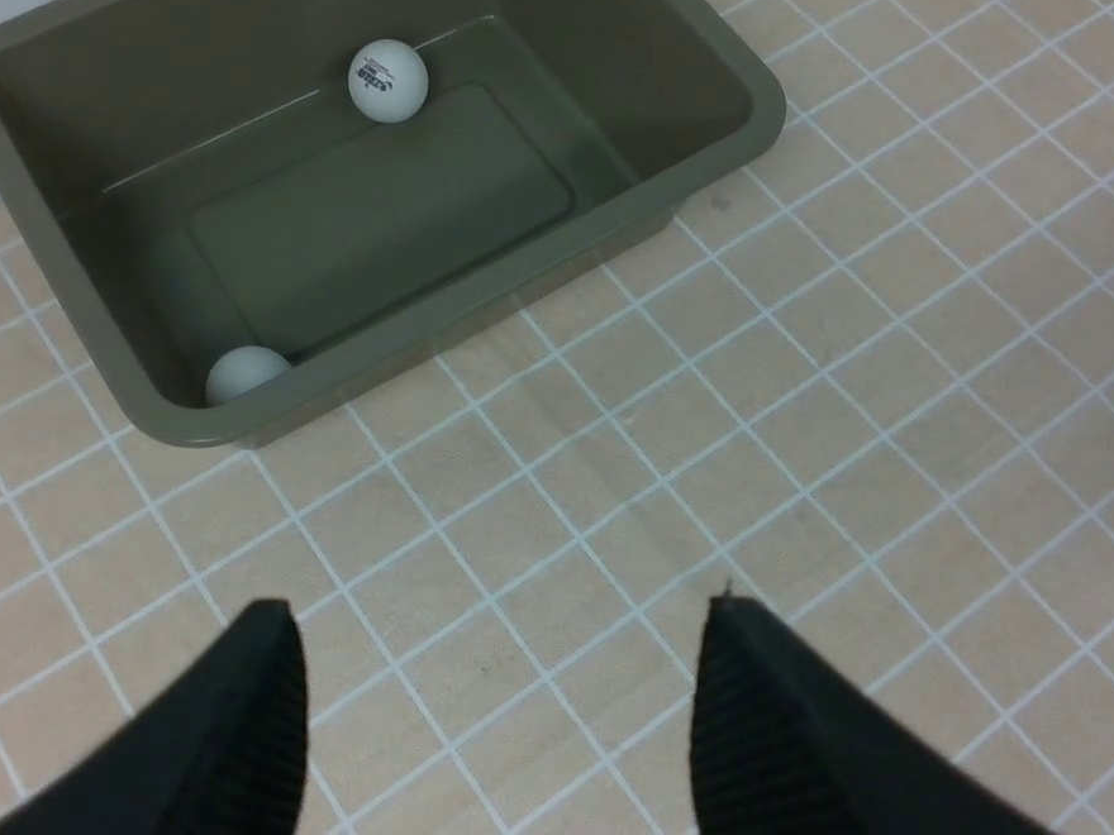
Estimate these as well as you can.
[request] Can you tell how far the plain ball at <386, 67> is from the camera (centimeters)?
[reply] 56.4 centimeters
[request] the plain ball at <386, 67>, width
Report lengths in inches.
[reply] 1.5 inches
